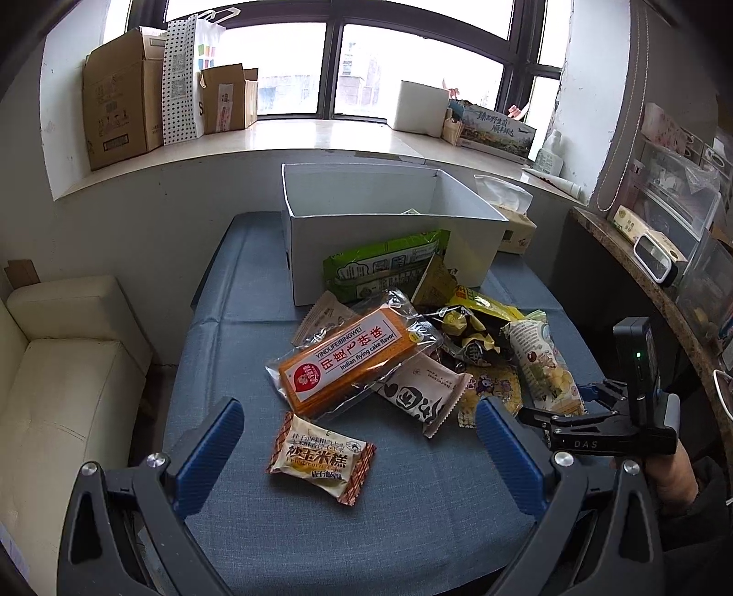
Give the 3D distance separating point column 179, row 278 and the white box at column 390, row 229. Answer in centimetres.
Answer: It's about 55.9 centimetres.
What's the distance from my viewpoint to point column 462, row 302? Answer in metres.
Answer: Around 0.332 metres.
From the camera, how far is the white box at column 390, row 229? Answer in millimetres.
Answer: Approximately 295 millimetres.
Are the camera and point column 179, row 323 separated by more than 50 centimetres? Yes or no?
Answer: Yes.
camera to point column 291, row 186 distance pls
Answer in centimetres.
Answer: Roughly 41.6 centimetres.
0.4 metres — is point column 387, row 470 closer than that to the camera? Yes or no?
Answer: Yes.
